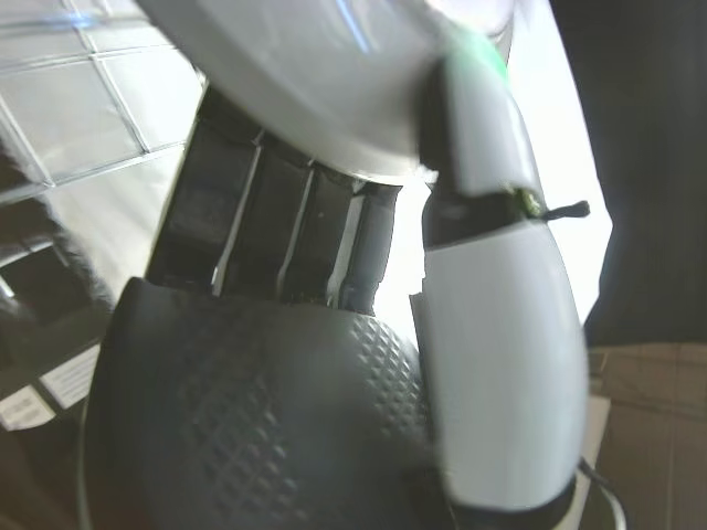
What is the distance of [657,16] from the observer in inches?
26.46

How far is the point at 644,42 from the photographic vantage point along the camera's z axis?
2.291ft

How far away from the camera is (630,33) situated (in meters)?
0.695

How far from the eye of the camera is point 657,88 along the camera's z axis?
0.738 meters

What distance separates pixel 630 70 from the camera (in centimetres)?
72.8

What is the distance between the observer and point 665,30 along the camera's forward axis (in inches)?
26.84
